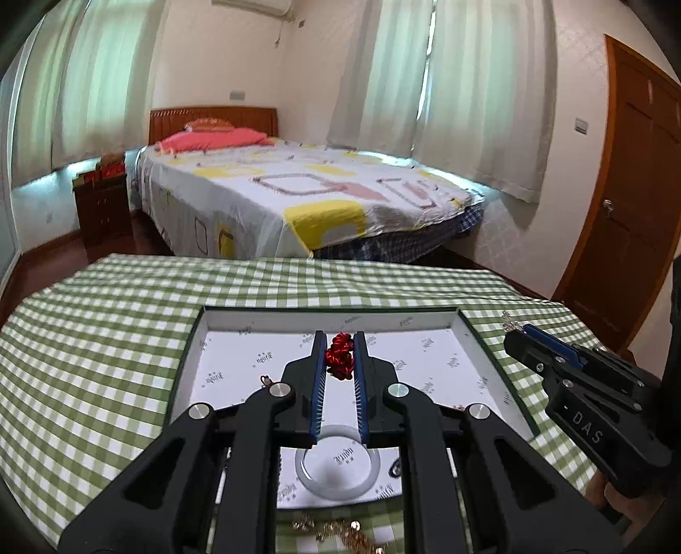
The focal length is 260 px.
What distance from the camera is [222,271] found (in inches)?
15.73

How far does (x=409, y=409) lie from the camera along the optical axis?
65mm

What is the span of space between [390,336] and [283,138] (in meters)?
2.76

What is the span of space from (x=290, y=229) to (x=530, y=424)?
0.47 meters

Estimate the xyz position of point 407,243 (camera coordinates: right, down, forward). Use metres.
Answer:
(0.229, -0.109, 0.870)

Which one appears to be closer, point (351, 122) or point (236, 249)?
point (236, 249)

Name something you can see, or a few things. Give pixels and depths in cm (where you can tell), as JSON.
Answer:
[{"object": "tray", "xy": [498, 367], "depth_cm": 24.8}, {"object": "red knotted ornament", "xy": [339, 361], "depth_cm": 11.4}, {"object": "white bangle", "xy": [339, 467]}, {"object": "gold chain", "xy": [336, 533]}]

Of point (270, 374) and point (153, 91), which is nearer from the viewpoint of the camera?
point (270, 374)

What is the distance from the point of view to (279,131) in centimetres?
250.7

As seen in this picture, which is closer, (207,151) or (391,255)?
(391,255)

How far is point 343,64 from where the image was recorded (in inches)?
68.94

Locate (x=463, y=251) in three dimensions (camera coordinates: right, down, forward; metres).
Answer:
(0.858, -0.164, 1.677)

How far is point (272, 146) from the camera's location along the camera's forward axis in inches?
76.99

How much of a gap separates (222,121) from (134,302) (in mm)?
2086

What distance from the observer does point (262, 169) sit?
0.84m

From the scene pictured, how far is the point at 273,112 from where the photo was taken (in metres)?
2.40

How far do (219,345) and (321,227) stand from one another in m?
0.33

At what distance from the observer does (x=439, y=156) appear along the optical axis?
149.8 centimetres
